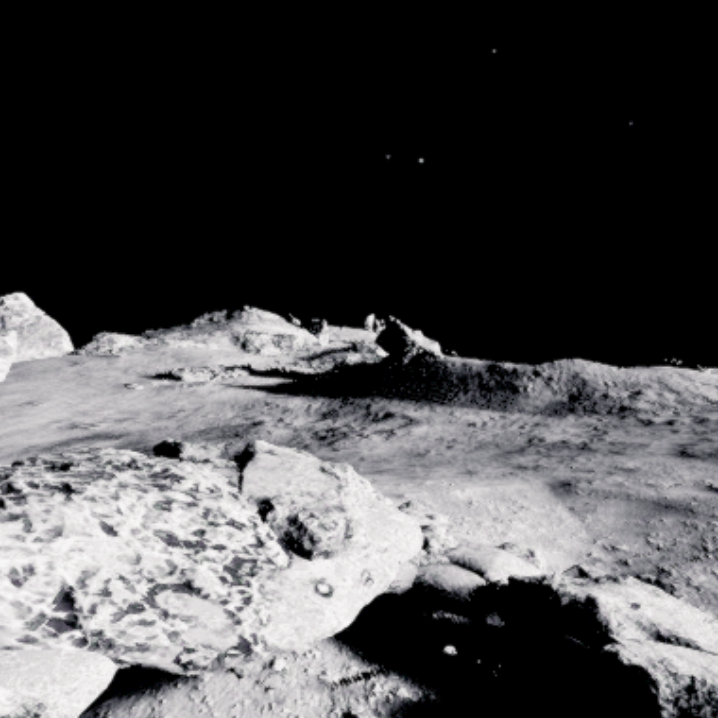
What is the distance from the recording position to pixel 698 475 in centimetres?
823

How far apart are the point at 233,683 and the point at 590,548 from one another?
3.80 m

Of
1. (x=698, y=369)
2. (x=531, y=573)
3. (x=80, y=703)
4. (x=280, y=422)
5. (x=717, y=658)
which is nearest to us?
(x=80, y=703)

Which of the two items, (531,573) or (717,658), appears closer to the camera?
(717,658)

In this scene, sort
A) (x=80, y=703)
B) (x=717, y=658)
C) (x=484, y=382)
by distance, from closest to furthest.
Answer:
1. (x=80, y=703)
2. (x=717, y=658)
3. (x=484, y=382)

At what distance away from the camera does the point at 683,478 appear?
26.2 feet

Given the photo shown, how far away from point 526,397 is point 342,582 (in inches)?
1000

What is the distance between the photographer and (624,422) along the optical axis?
19.4 m

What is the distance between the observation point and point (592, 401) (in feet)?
82.4

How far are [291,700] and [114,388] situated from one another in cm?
3597

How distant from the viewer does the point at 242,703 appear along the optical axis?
2.62m

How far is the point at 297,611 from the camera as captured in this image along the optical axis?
8.41ft

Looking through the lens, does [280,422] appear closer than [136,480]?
No

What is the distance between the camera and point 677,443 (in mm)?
12317

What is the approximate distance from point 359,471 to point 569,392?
18.6 meters

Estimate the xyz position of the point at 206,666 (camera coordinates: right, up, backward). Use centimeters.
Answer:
(-54, -112, -216)

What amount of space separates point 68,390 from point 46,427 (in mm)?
9107

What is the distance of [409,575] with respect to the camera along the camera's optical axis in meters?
3.46

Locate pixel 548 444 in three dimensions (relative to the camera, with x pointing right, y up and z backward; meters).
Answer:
(4.89, -2.26, -14.88)

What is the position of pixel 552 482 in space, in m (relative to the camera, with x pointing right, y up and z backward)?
(2.78, -1.79, -8.24)

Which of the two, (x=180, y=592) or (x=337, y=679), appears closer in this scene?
(x=180, y=592)

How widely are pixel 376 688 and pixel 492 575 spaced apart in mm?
1092

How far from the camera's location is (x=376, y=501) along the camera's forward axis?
158 inches
